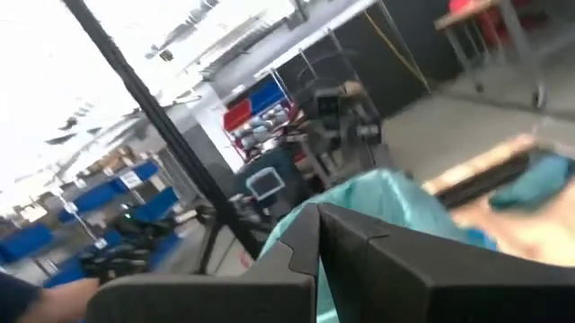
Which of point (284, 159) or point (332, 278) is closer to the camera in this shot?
point (332, 278)

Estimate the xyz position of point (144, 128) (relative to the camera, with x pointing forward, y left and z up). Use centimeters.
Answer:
(498.5, 248.5, 59.9)

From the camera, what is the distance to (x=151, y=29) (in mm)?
3975

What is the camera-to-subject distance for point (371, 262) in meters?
0.06

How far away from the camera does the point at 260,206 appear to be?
9.700 feet

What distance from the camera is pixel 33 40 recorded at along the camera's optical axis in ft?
9.88

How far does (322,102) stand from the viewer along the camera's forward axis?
23.21 inches

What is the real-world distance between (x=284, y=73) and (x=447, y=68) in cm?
257.7

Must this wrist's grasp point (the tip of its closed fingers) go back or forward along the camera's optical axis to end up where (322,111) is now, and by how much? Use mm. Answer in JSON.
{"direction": "forward", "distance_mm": 478}

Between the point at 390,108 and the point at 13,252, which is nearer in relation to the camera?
the point at 13,252

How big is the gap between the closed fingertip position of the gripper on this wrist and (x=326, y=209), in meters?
0.01

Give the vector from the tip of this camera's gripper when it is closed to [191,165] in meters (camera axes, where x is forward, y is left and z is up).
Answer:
(0.642, 0.260, 0.013)

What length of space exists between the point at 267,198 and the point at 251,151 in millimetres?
489

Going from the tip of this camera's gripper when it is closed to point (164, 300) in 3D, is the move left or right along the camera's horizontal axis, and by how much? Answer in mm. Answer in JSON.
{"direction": "left", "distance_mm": 26}

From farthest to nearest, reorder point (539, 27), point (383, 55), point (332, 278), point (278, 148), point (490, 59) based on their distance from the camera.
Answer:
point (383, 55) → point (490, 59) → point (539, 27) → point (278, 148) → point (332, 278)

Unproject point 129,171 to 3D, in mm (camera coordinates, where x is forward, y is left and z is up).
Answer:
(4077, 2236, -117)

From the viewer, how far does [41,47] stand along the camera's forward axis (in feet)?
10.29

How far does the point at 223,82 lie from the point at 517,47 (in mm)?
4192

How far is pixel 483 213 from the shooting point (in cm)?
62.6

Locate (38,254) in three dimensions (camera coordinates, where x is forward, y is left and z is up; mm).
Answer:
(2917, 2534, -920)

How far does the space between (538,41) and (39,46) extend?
501.0cm

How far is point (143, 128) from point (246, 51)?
2224 millimetres

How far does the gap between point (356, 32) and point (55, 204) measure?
4.67 meters

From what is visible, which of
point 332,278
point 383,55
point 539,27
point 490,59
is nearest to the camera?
point 332,278

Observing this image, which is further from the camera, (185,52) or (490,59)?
(185,52)

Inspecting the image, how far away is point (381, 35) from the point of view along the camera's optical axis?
4.54 metres

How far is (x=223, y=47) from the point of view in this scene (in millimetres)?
4942
